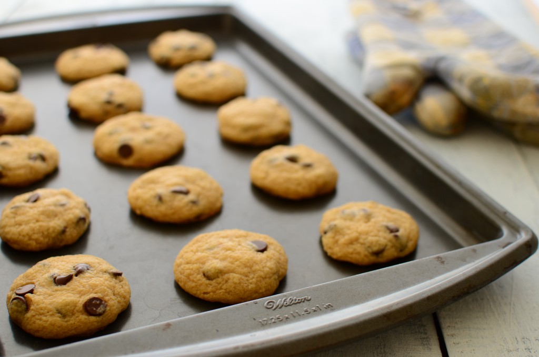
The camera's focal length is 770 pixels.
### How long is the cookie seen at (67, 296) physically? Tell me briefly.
Along its longest axis, the cookie seen at (67, 296) measures 0.057 meters.

